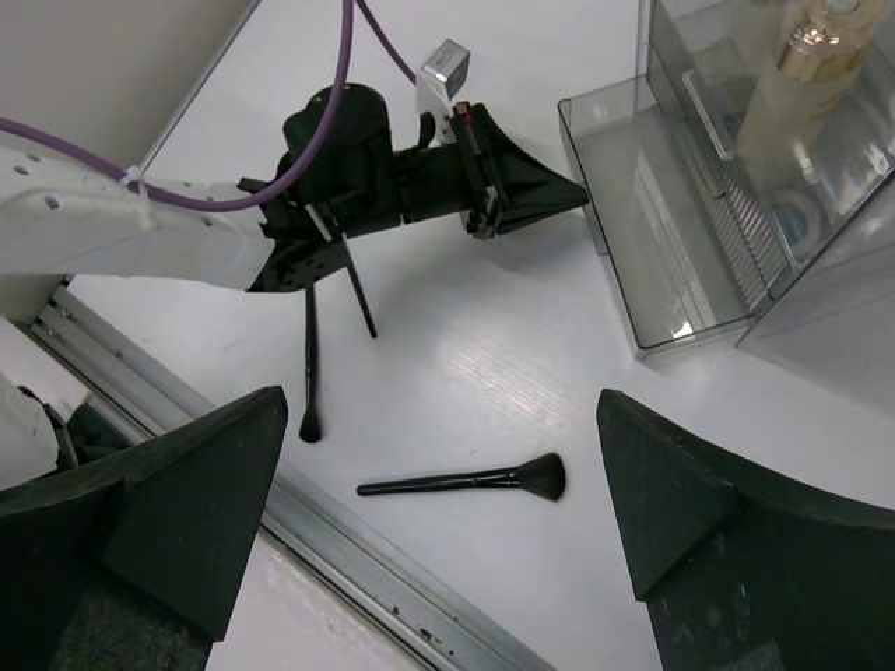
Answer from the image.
is the gold collar at <802, 65> more right than the gripper fingers -> yep
